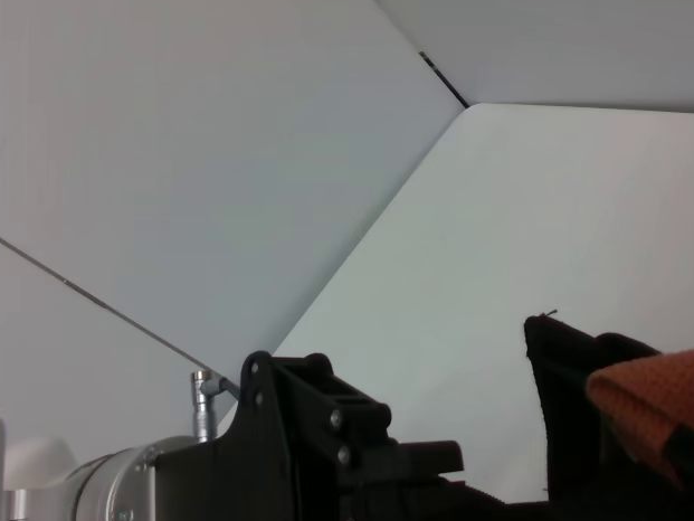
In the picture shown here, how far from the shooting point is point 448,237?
63.8cm

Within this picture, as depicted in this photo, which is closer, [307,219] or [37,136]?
[37,136]

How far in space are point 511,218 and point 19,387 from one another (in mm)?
466

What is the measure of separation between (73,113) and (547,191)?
0.405 meters

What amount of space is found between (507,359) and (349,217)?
287mm

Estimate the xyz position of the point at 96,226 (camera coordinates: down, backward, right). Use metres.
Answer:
(-0.031, -0.612, -0.224)

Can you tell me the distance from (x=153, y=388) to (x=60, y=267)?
156 millimetres

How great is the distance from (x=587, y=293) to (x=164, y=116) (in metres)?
0.390

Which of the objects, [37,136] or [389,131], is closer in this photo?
[37,136]

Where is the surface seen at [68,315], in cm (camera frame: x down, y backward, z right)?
(5.0, -62.4, -25.3)

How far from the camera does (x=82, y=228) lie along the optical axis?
60.7 centimetres

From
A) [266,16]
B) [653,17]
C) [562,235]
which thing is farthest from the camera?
[266,16]

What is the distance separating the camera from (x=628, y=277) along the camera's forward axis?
46.2cm

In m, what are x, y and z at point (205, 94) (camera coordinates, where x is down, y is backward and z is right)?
(-0.152, -0.622, -0.129)

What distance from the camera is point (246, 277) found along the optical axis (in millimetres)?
696

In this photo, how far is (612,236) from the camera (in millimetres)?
493

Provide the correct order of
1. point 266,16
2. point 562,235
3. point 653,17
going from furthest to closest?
point 266,16, point 562,235, point 653,17

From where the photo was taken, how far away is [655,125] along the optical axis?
0.531 meters

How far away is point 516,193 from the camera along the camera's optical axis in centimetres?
60.3

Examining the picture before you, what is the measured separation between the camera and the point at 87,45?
1.859 ft

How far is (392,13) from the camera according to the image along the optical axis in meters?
0.671

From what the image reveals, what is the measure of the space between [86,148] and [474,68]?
36.8cm
